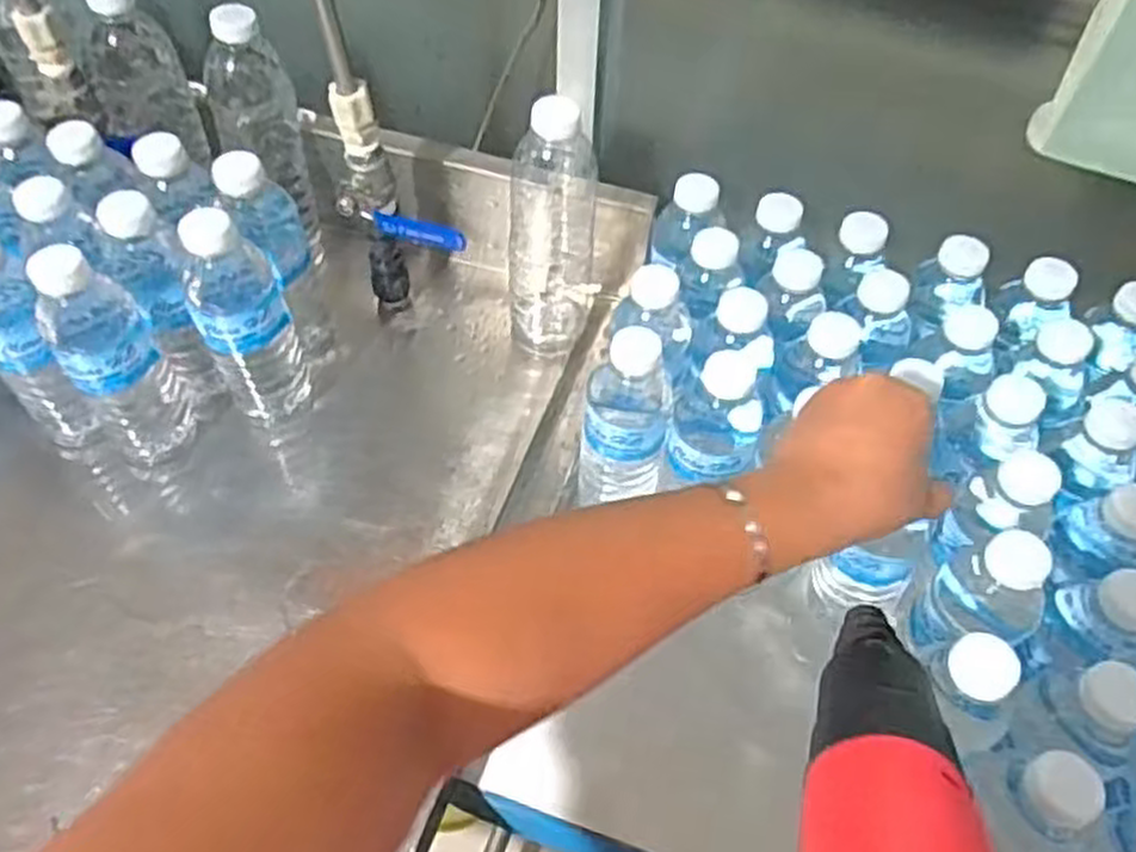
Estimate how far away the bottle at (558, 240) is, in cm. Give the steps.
Edges: (557, 93), (548, 354)
True span ≈ 19.0 cm
Span in pixels = sqrt((557 - 548)^2 + (354 - 93)^2) = 261 px
Focal length ≈ 900 px
Depth = focal length * true span / span in pixels = 900 * 19.0 / 261 = 65.5 cm
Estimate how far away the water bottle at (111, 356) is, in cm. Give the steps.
Edges: (44, 247), (173, 455)
True span ≈ 15.9 cm
Span in pixels = sqrt((173 - 44)^2 + (455 - 247)^2) = 245 px
Depth = focal length * true span / span in pixels = 900 * 15.9 / 245 = 58.4 cm
